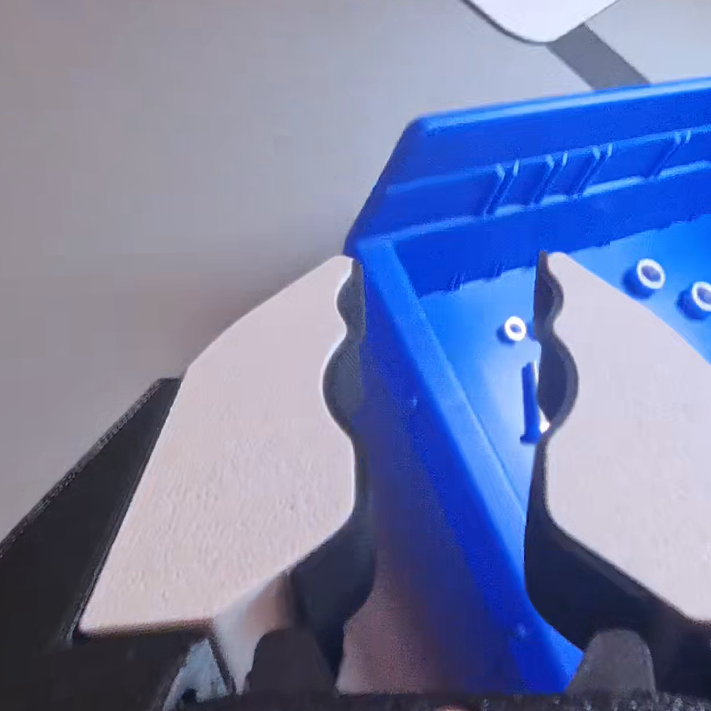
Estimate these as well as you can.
(1) The spot at column 458, row 358 or the spot at column 667, row 375: which one is farther away from the camera?
Solution: the spot at column 458, row 358
(2) Estimate the distance between the camera and the spot at column 202, row 575. Say it as you would aloud.
Solution: seventy-two millimetres
(3) What's the straight distance from the spot at column 107, row 297 over to the spot at column 202, row 575? Say it as you would aloud.
Solution: two hundred six millimetres
(4) Identify the one closer to the camera: the spot at column 188, row 95 or the spot at column 110, row 396.
Solution: the spot at column 110, row 396
(5) Estimate the camera's range to the spot at column 107, row 297. Say it as you would aloud.
Solution: two hundred fifty-eight millimetres
